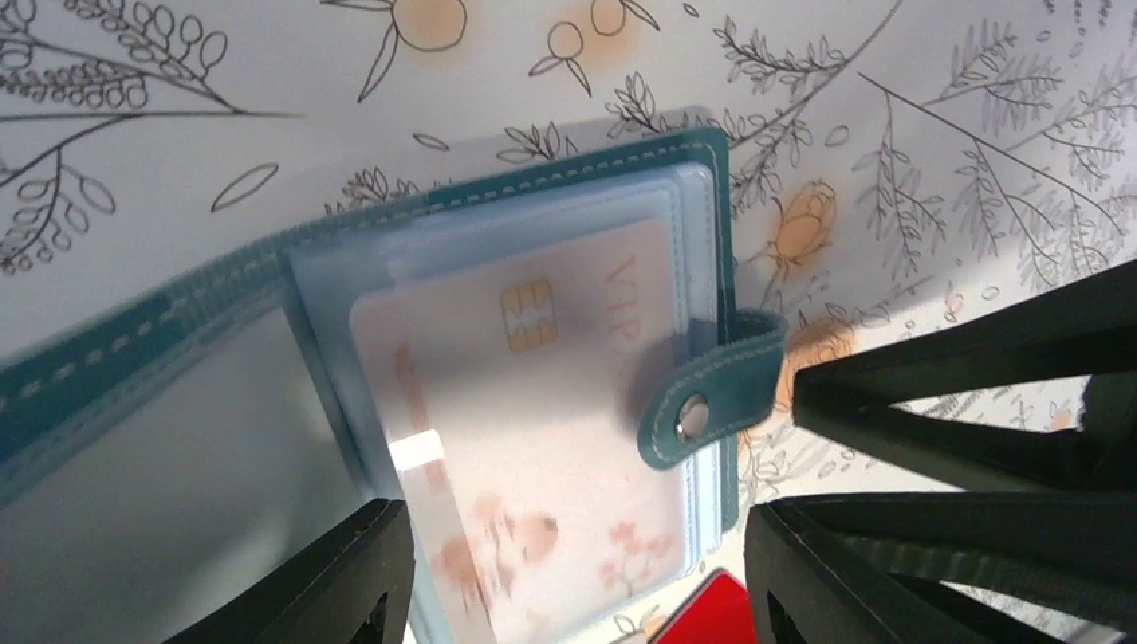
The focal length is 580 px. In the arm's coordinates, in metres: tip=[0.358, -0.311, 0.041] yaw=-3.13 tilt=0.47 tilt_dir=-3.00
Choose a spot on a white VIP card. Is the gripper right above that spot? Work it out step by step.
White VIP card: at (515, 349)
Spot straight below the gripper: (547, 482)
Gap right in the picture ≈ -0.005 m
Gap up in the picture ≈ 0.028 m
Picture right, in the arm's axes = (cos(yaw), sin(yaw)) = (cos(-3.13), sin(-3.13)) = (-1.000, -0.012)
Picture up, in the arm's axes = (-sin(yaw), cos(yaw)) = (0.012, -1.000)
Move = gap right × picture right + gap up × picture up = -0.005 × (-1.000, -0.012) + 0.028 × (0.012, -1.000) = (0.005, -0.028) m
Target = tip + move = (0.358, -0.311) + (0.005, -0.028) = (0.363, -0.339) m
Distance to move = √(0.005² + (-0.028)²) = 0.028 m
Lined up (within 0.02 m)? 0.028 ≥ 0.02, so no
